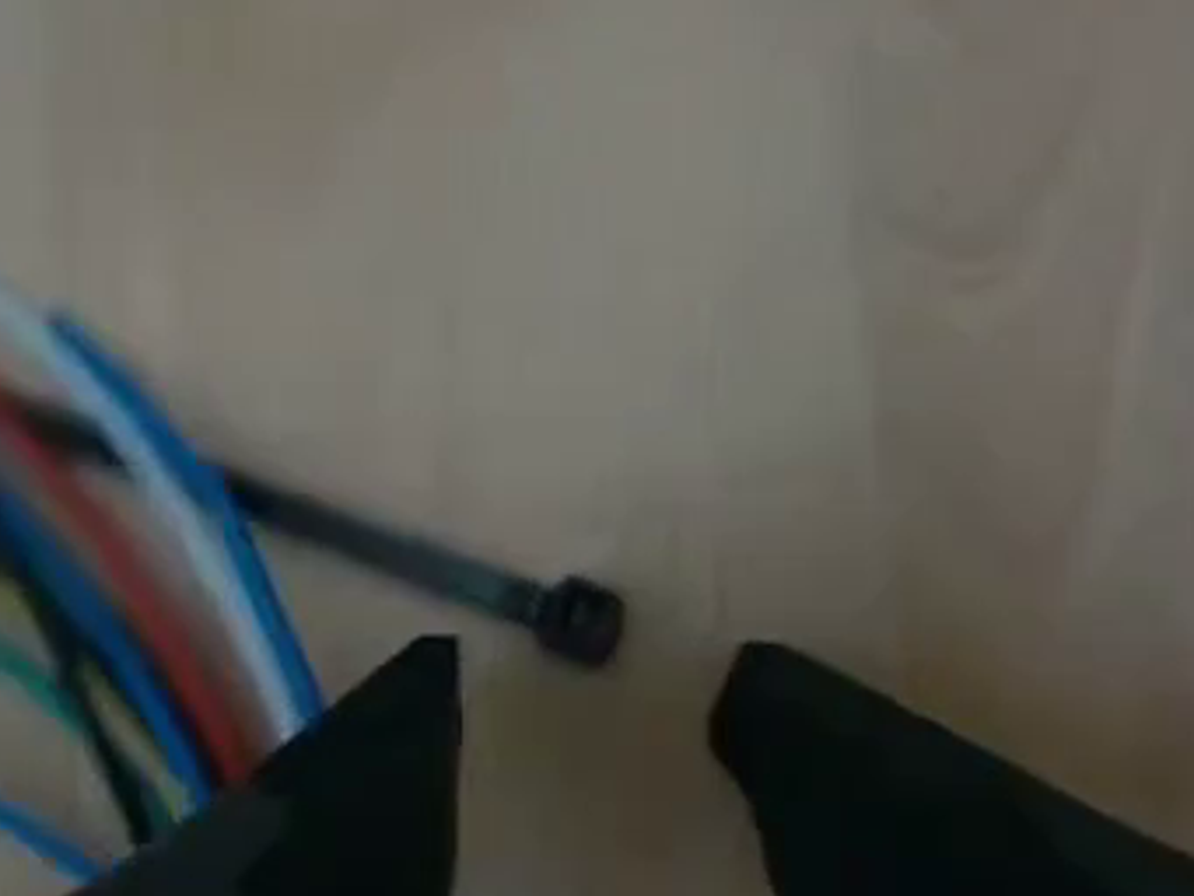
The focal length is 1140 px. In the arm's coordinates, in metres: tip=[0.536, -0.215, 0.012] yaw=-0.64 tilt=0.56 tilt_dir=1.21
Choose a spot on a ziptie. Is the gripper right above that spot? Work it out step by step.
Ziptie: at (404, 565)
Where the gripper would land: (616, 687)
Error right in the picture ≈ -0.020 m
Error up in the picture ≈ 0.012 m
Picture right, in the arm's axes = (cos(yaw), sin(yaw)) = (cos(-0.64), sin(-0.64)) = (0.802, -0.597)
Picture up, in the arm's axes = (-sin(yaw), cos(yaw)) = (0.597, 0.802)
Move = error right * picture right + error up * picture up = -0.020 * (0.802, -0.597) + 0.012 * (0.597, 0.802) = (-0.009, 0.022) m
Goal = tip + move = (0.536, -0.215) + (-0.009, 0.022) = (0.527, -0.193) m
Distance to move = sqrt((-0.009)^2 + 0.022^2) = 0.024 m
Lined up (within 0.02 m)? 0.024 >= 0.02, so no
